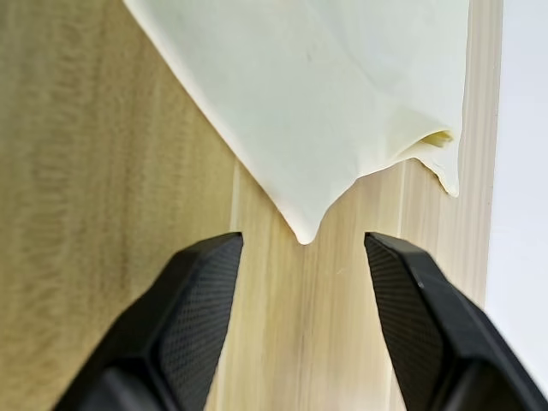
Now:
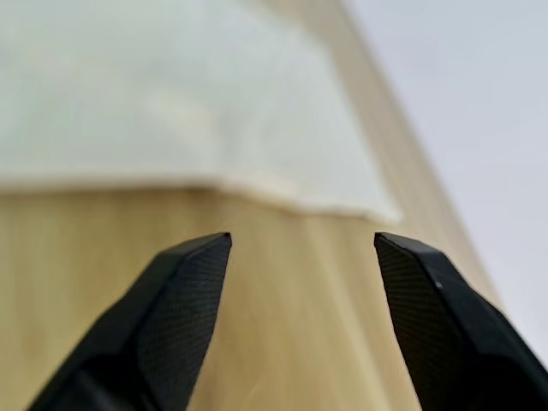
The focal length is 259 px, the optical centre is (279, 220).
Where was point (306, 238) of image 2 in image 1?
[400, 196]
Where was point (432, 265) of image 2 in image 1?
on the gripper
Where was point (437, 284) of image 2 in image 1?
on the gripper
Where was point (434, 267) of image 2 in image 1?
on the gripper
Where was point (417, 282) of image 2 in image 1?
on the gripper
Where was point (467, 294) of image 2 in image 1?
on the gripper
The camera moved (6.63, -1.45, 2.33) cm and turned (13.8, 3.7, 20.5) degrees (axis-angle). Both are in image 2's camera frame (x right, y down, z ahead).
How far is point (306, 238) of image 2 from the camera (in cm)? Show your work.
Match in image 1: (400, 196)
Lens distortion: small
Corrected for the turn = (400, 196) rotated by (-13.8, -3.7, -20.5) degrees = (375, 221)
Disparity in x = 375 − 306 = 69 px
Pixels from centre = 375 − 279 = 96 px
Depth = (focal length × move right − pixels from centre × move ahead) / disparity = (259 × 6.63 − 96 × 2.33) / 69 = (1717.17 − 223.68) / 69 = 1493.49 / 69 = 21.6 cm
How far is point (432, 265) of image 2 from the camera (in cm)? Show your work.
Match in image 1: it moves with the camera, so can't triangulate
Estimated depth ≈ 6.7 cm
